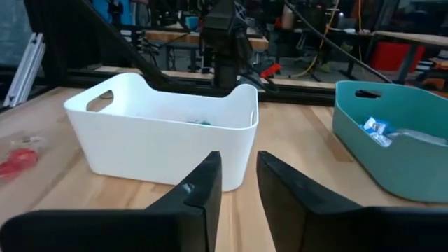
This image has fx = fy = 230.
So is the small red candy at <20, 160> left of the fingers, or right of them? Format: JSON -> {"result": "left"}
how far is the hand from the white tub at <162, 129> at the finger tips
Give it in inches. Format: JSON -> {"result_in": 4.6}
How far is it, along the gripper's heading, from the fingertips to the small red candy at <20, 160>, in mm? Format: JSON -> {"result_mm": 132}
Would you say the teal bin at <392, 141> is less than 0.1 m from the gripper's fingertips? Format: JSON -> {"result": false}
